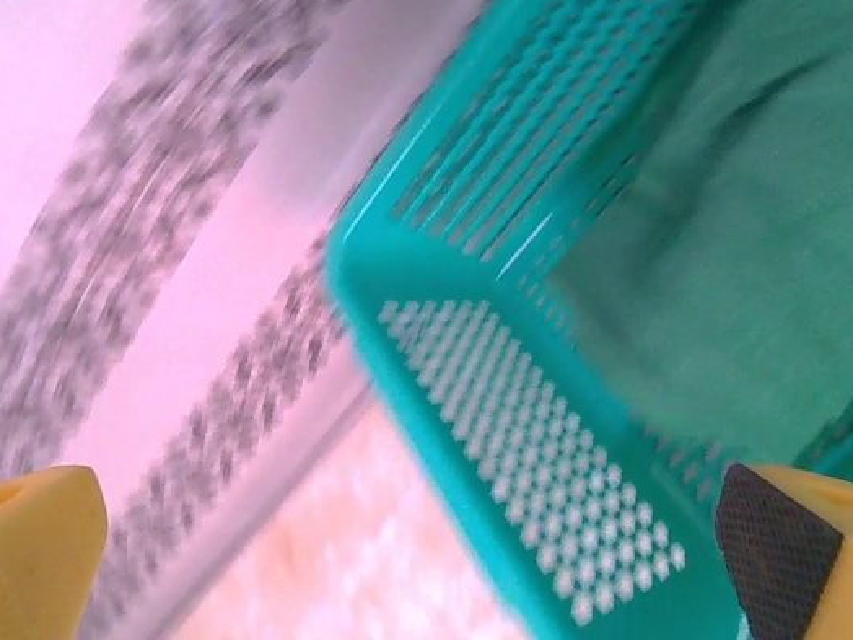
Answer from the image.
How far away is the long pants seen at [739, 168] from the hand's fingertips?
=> 17.4 centimetres
